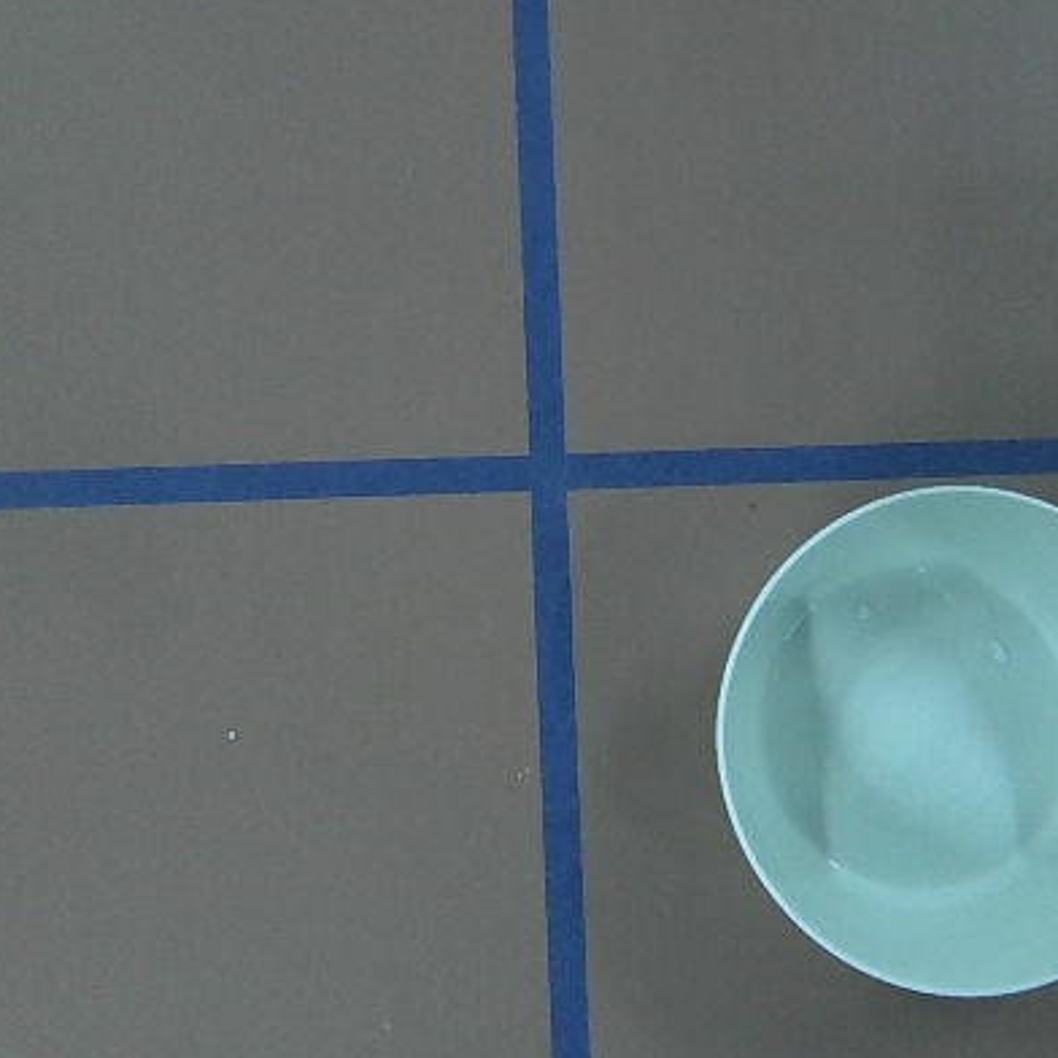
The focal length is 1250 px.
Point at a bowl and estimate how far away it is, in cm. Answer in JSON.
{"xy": [962, 727], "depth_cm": 34.5}
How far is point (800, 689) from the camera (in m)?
0.341
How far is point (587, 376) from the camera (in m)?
0.345
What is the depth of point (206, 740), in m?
0.333
